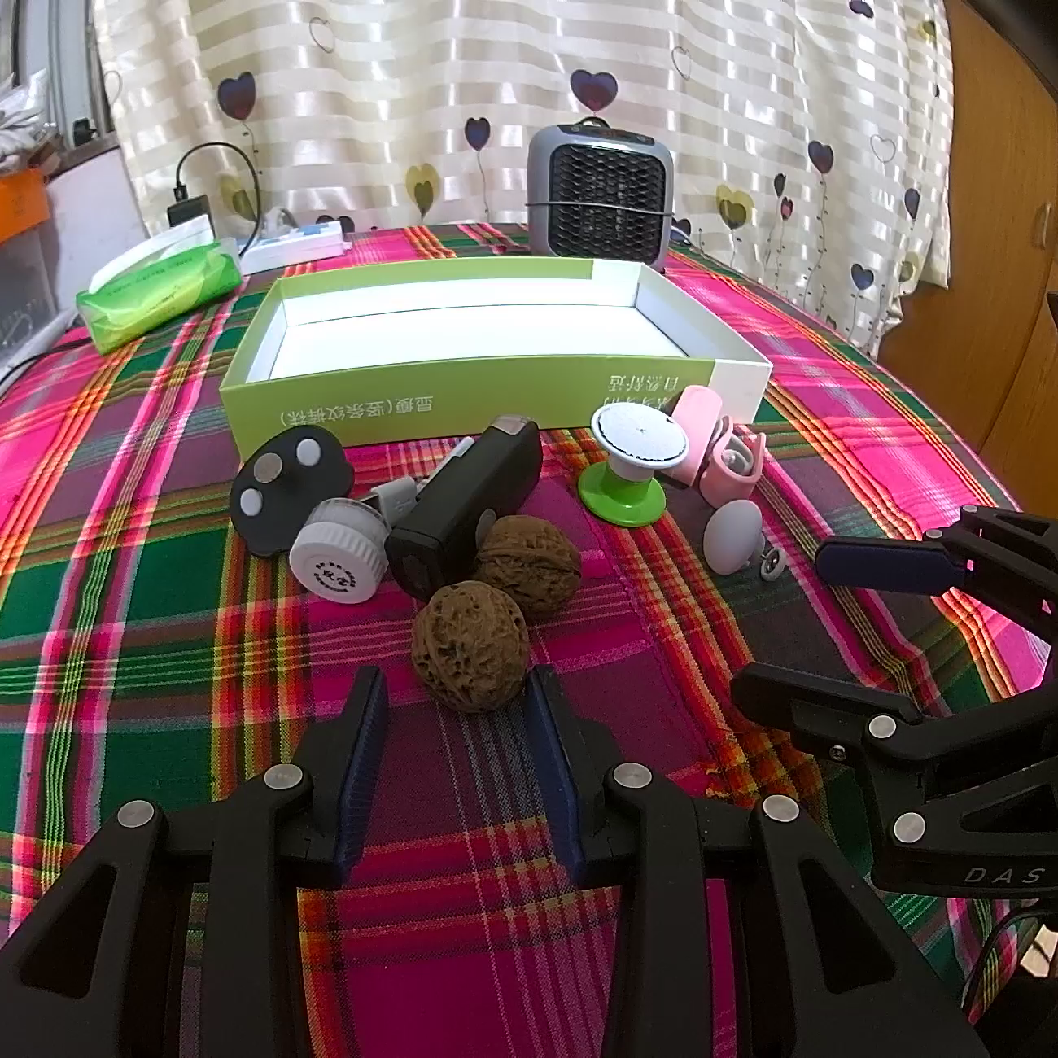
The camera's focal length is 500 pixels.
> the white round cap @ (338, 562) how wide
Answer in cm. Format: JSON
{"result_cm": 2.6}
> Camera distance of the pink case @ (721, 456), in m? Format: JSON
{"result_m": 0.171}
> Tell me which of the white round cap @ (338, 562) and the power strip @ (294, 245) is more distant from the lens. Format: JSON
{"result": "power strip"}
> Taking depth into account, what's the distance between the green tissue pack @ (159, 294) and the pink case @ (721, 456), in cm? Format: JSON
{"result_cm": 39.8}
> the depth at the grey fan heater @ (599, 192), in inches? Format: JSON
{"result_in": 11.9}
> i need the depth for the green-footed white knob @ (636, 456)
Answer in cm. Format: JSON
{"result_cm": 14.5}
